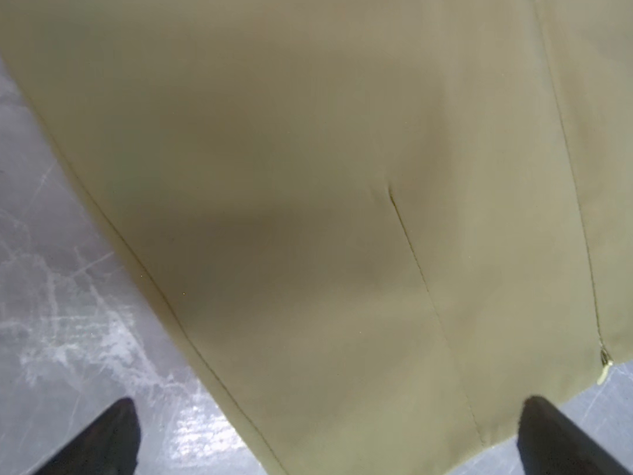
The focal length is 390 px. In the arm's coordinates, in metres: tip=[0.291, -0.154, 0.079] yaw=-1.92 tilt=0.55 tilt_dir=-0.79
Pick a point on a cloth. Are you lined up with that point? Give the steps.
Cloth: at (429, 102)
Spot straight below the gripper: (287, 337)
Offset right in the picture ~ 0.055 m
Offset up in the picture ~ 0.088 m
Picture right, in the arm's axes = (cos(yaw), sin(yaw)) = (cos(-1.92), sin(-1.92)) = (-0.342, -0.940)
Picture up, in the arm's axes = (-sin(yaw), cos(yaw)) = (0.940, -0.342)
Move = offset right * picture right + offset up * picture up = 0.055 * (-0.342, -0.940) + 0.088 * (0.940, -0.342) = (0.064, -0.082) m
Target = tip + move = (0.291, -0.154) + (0.064, -0.082) = (0.355, -0.236) m
Distance to move = sqrt(0.064**2 + (-0.082)**2) = 0.104 m
Lined up (within 0.02 m)? 0.104 >= 0.02, so no
